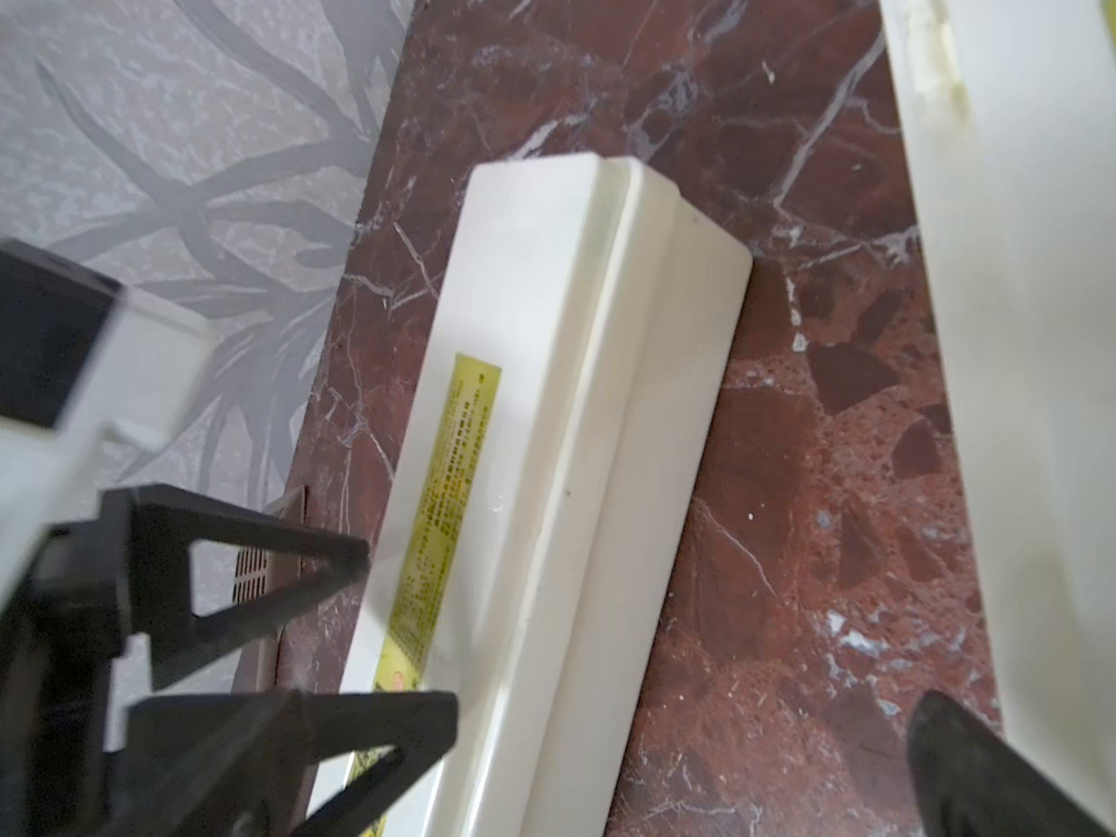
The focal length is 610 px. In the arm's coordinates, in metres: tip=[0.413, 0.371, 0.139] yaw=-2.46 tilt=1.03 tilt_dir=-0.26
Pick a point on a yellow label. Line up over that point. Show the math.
Yellow label: pixel (470, 395)
Going straight down, the gripper lands at: (901, 647)
Offset right in the picture ≈ -0.101 m
Offset up in the picture ≈ 0.074 m
Picture right, in the arm's axes = (cos(yaw), sin(yaw)) = (cos(-2.46), sin(-2.46)) = (-0.777, -0.630)
Picture up, in the arm's axes = (-sin(yaw), cos(yaw)) = (0.630, -0.777)
Move = offset right · picture right + offset up · picture up = -0.101 · (-0.777, -0.630) + 0.074 · (0.630, -0.777) = (0.125, 0.006) m
New position = tip + move = (0.413, 0.371) + (0.125, 0.006) = (0.538, 0.377) m
Distance to move = √(0.125² + 0.006²) = 0.125 m
Lined up already (within 0.02 m)? 0.125 ≥ 0.02, so no
